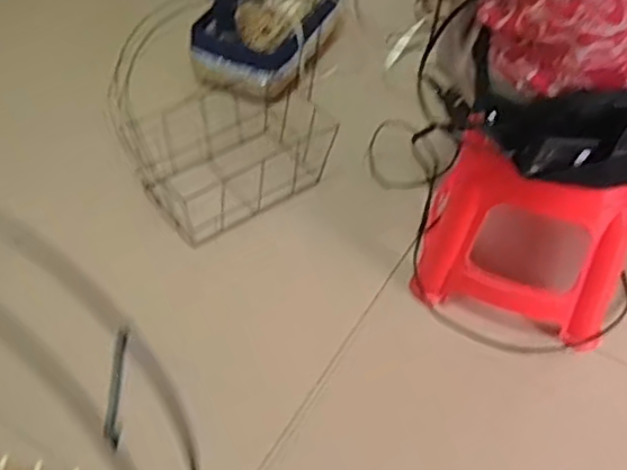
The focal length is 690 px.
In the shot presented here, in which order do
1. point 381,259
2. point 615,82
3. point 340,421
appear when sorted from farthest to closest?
point 381,259 → point 340,421 → point 615,82

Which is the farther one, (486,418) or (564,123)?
(486,418)

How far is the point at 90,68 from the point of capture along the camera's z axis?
7.719 ft

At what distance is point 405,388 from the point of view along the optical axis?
1056 millimetres

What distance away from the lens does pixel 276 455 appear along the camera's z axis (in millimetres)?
931

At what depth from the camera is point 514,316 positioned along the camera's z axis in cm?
118.5

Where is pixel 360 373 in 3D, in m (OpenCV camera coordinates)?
(0.071, 0.213, 1.060)

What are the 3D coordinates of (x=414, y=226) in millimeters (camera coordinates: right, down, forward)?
(187, -15, 1298)

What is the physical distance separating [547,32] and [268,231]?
25.86 inches

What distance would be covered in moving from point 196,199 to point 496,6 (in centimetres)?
60.6

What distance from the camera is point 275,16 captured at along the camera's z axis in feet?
5.02

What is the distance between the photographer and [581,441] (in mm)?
1069

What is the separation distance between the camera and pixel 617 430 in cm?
108.5

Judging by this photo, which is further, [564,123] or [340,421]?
[340,421]

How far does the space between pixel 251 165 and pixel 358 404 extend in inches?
21.93

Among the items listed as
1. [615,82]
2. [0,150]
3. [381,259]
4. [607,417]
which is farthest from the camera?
[0,150]

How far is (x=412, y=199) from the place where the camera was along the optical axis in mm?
1337

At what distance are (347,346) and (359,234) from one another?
0.871 feet

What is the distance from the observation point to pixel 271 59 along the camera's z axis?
1440 millimetres

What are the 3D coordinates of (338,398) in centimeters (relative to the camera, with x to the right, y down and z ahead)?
(3.5, 24.0, 101.5)

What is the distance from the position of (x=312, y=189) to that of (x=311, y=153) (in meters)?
0.07

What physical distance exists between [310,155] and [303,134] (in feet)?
0.19

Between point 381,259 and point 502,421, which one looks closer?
point 502,421
